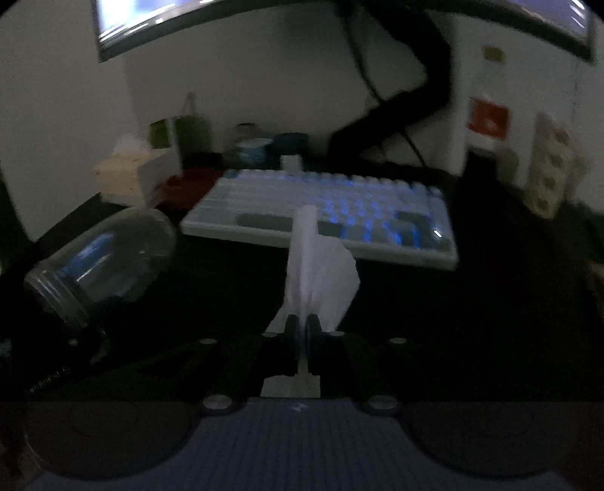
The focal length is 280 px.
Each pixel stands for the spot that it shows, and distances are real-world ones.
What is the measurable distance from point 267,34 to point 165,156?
300 mm

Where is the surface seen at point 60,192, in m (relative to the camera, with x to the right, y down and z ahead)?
(-0.812, -0.199, 0.697)

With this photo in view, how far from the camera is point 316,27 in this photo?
1.275ft

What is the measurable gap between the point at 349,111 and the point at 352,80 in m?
0.060

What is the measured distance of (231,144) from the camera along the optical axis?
0.580 meters

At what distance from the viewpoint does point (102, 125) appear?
0.582 meters

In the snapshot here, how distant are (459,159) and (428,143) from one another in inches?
2.74

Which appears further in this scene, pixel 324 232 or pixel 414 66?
pixel 414 66

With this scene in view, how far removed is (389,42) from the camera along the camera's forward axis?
374mm

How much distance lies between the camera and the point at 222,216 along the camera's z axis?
0.322 meters

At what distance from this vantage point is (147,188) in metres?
0.376

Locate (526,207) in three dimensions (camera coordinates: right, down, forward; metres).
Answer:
(0.381, -0.072, 0.360)

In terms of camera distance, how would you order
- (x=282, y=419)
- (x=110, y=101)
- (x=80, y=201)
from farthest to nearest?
(x=80, y=201)
(x=110, y=101)
(x=282, y=419)

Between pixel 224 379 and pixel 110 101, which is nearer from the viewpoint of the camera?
pixel 224 379

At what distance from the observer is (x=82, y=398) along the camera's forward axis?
44 millimetres

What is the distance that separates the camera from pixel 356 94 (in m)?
0.451

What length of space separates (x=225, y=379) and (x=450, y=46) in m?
0.539

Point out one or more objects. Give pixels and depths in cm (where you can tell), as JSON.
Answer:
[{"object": "backlit white keyboard", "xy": [331, 212], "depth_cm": 31.1}, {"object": "red dish", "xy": [188, 181], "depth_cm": 39.2}, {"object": "folded white tissue", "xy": [316, 271]}]
